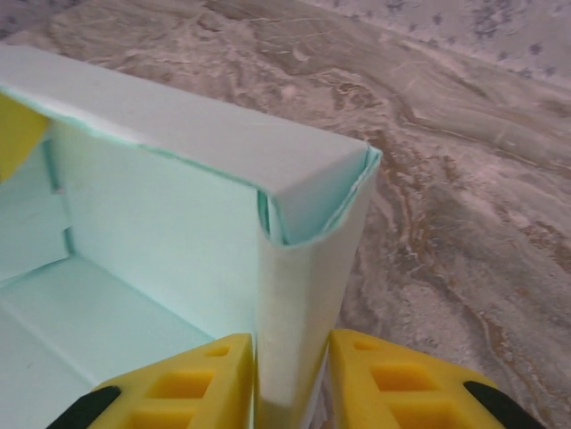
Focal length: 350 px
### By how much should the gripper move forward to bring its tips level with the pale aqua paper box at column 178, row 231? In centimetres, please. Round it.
approximately 6 cm

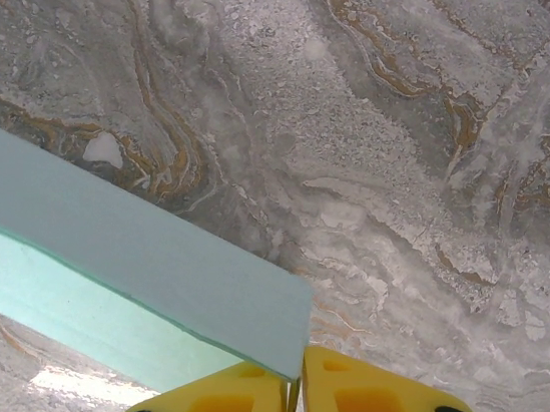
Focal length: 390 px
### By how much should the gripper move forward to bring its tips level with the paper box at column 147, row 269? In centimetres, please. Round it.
approximately 2 cm

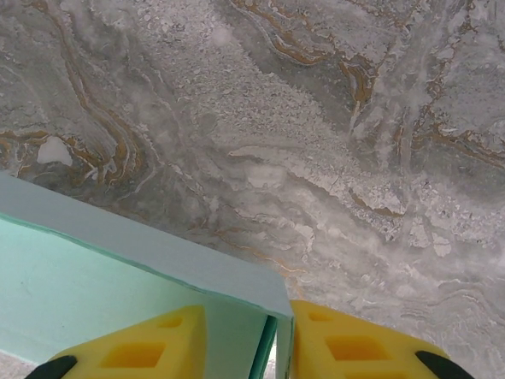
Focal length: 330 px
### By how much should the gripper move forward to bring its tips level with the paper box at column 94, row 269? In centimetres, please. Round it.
approximately 3 cm

